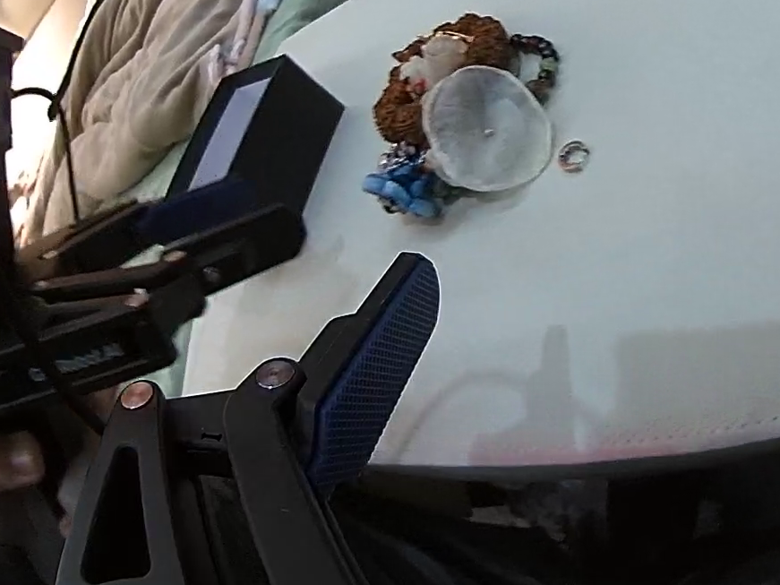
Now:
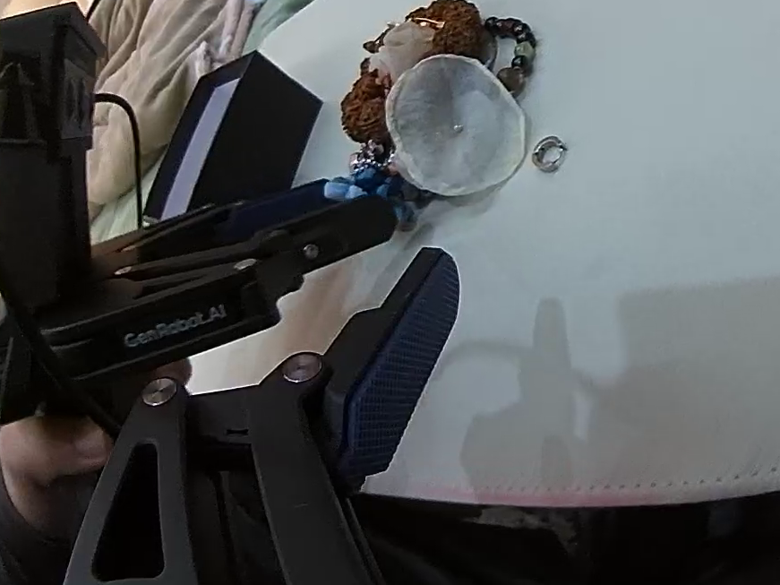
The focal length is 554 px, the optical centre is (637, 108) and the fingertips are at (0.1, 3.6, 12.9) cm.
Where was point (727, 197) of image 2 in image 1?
[733, 196]
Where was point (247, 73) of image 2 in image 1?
[276, 76]
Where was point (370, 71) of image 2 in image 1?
[400, 78]
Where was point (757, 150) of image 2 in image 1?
[759, 157]
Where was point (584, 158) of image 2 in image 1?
[606, 160]
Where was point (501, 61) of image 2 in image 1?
[526, 74]
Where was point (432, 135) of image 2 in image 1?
[465, 138]
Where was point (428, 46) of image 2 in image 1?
[461, 57]
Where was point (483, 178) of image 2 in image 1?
[512, 177]
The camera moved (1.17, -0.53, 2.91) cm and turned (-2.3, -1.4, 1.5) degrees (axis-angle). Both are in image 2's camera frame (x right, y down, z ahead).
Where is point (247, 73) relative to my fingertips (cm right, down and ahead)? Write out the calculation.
Same point in image 1: (276, 76)
Lens distortion: too large to triangulate
Estimated depth ~ 26.3 cm
Right of the camera ~ -22.7 cm
Down from the camera ~ -2.0 cm
From the fingertips = (right, down, depth) - fingertips = (-22.7, -2.0, 26.3) - (0.1, 3.6, 12.9) = (-22.8, -5.6, 13.4) cm
Would closing now pinch that exact spot? no
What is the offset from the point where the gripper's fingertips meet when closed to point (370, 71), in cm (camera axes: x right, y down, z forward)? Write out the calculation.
Same point in image 1: (400, 78)
Lens distortion: too large to triangulate
Estimated depth ~ 24.1 cm
Right of the camera ~ -12.7 cm
Down from the camera ~ -1.8 cm
From the fingertips = (right, down, depth) - fingertips = (-12.7, -1.8, 24.1) - (0.1, 3.6, 12.9) = (-12.8, -5.4, 11.2) cm
Would closing now pinch that exact spot? no
